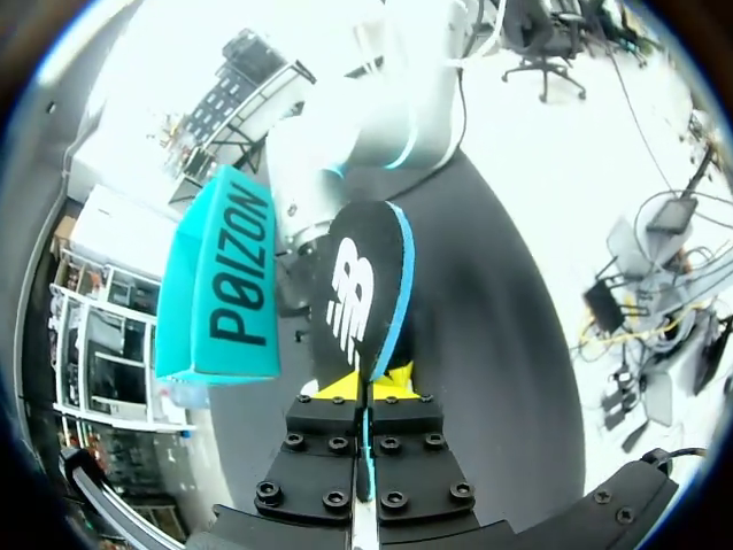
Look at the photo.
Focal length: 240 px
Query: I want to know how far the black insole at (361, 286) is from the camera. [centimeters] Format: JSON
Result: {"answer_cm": 12.2}
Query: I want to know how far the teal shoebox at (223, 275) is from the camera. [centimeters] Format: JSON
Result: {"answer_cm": 33.4}
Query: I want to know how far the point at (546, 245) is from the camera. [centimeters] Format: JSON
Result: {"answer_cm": 84.2}
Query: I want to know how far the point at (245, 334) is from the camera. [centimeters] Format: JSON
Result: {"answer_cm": 33.2}
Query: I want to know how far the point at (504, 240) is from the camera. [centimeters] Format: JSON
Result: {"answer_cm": 25.6}
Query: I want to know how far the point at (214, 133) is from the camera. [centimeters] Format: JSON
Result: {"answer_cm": 184.9}
